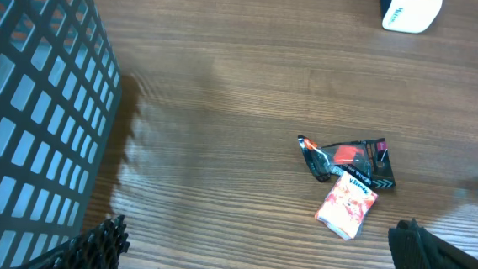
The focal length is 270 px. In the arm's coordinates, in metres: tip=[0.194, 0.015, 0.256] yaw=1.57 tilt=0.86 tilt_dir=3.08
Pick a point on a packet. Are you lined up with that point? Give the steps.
Packet: at (358, 158)
Spot straight below the gripper: (241, 250)
Error right in the picture: about 0.161 m
Error up in the picture: about 0.121 m
Picture right, in the arm's axes = (cos(yaw), sin(yaw)) = (cos(1.57), sin(1.57)) = (0.001, 1.000)
Picture up, in the arm's axes = (-sin(yaw), cos(yaw)) = (-1.000, 0.001)
Move = error right * picture right + error up * picture up = 0.161 * (0.001, 1.000) + 0.121 * (-1.000, 0.001) = (-0.121, 0.161) m
Target = tip + move = (0.194, 0.015) + (-0.121, 0.161) = (0.073, 0.176) m
Distance to move = sqrt((-0.121)^2 + 0.161^2) = 0.201 m
Lined up (within 0.02 m)? 0.201 >= 0.02, so no
